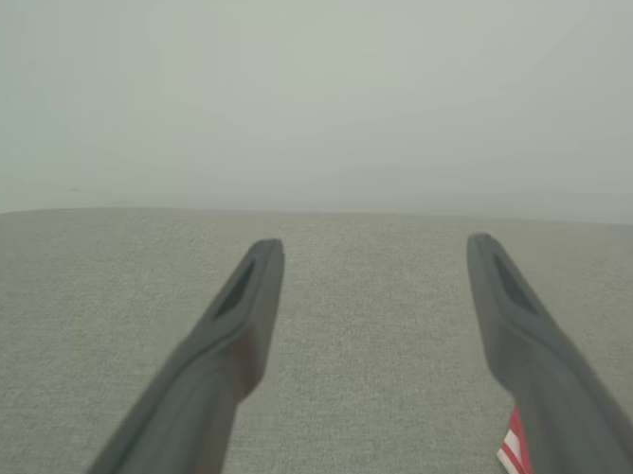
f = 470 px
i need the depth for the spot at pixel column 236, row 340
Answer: 7.8 cm
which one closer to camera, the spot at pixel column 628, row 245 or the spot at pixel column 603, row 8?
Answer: The spot at pixel column 628, row 245
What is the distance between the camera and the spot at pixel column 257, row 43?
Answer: 58.5 cm
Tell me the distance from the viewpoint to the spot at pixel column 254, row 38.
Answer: 58.1 cm
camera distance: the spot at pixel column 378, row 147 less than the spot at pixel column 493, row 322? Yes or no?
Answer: No
